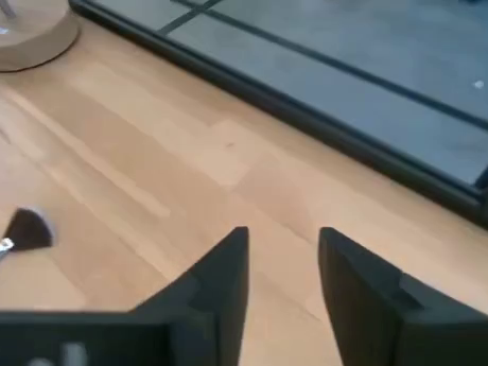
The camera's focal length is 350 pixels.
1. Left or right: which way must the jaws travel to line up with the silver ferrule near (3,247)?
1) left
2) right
1
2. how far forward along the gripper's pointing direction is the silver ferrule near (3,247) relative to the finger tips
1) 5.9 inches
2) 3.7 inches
1
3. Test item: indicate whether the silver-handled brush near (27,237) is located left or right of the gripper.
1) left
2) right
1
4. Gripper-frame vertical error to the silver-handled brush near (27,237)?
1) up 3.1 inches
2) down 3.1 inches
2
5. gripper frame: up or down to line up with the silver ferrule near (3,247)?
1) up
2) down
2
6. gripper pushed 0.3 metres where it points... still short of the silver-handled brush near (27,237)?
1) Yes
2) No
2
